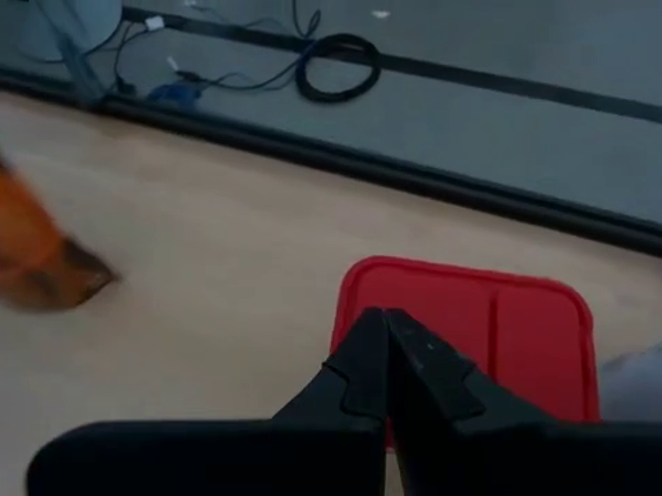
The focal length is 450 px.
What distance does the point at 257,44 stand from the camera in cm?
166.2

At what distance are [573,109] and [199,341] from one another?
1.537 metres

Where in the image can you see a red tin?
(462, 331)

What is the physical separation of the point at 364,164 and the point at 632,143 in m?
1.381

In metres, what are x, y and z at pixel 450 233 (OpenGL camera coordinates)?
(0.101, 0.012, -0.377)

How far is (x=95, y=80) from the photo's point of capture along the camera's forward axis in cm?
43.7

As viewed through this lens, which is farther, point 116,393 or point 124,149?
point 124,149

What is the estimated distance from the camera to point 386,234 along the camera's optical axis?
37.9 cm

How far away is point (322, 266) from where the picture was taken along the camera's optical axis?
1.208ft

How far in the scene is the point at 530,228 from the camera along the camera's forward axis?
0.376 metres

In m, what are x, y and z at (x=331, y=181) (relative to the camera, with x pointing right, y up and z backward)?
(0.001, 0.061, -0.406)

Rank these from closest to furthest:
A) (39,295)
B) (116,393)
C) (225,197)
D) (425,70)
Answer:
(39,295) < (116,393) < (225,197) < (425,70)

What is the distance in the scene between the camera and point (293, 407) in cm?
6.2

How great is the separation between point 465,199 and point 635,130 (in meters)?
1.389

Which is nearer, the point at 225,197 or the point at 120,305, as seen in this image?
the point at 120,305

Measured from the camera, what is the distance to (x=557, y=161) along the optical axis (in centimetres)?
137.2

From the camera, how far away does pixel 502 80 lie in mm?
1533

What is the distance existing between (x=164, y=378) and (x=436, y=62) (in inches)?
60.76
